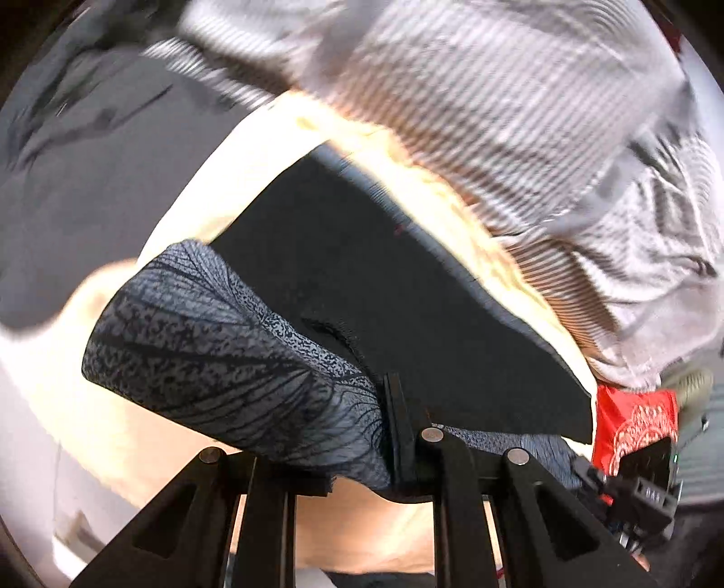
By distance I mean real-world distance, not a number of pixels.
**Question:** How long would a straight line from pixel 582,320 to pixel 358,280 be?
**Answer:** 21 in

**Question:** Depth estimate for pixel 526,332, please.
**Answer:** 16 in

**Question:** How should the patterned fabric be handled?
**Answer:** Grip it gently by a fold and lift it slowly so it doesn't snag or stretch.

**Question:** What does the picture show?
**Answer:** A black gripper holds a dark grey patterned fabric with a plain black section over a pale orange surface, with striped grey cloth, dark cloth and a red patterned item around it.

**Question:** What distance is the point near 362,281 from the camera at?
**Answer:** 10 in

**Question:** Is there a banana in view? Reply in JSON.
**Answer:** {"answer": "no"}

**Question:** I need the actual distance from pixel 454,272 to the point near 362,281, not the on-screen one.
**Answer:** 6 in

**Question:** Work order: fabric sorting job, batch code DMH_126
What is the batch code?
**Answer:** The batch code is DMH_126.

